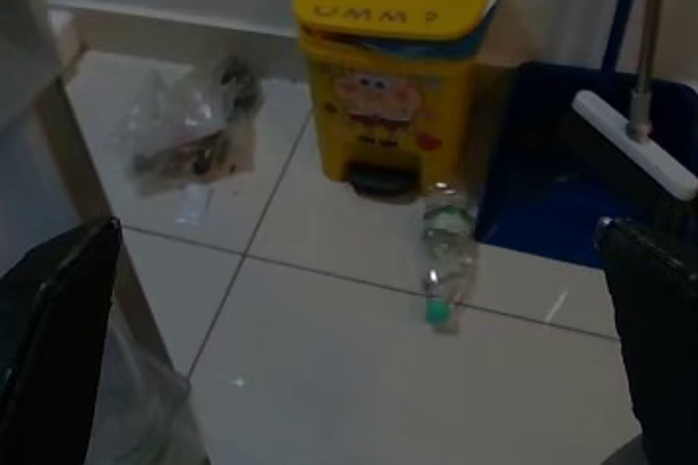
breadth of the bottle at x=450, y=249 (mm) = 66
